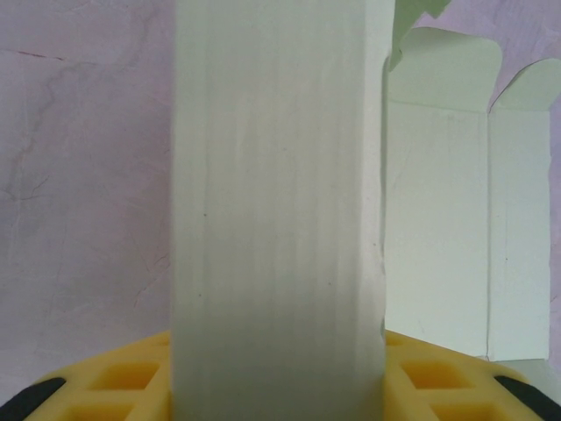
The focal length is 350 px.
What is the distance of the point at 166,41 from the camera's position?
18.8 centimetres

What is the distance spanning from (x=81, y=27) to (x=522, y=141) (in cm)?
24.2

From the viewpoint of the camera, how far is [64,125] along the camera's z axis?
0.518 ft

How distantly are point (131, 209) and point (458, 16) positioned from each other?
33.5cm

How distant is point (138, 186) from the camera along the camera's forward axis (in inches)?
6.55

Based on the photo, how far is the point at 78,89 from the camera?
0.164 meters

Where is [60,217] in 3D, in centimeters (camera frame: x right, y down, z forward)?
(-9.4, 0.2, 15.0)

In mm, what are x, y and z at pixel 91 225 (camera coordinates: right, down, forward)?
(-83, 6, 154)

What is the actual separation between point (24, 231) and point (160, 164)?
65mm

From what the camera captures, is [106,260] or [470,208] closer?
[106,260]

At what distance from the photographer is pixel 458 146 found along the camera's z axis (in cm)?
18.6

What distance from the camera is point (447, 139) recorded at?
0.609ft

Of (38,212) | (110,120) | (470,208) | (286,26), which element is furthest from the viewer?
(470,208)

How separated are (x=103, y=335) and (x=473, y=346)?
195 millimetres

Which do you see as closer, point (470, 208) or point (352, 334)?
point (352, 334)

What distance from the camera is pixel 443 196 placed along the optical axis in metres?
0.188

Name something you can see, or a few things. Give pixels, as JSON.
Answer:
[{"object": "flat panel", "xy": [438, 220]}]

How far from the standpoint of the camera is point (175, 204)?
5.7cm
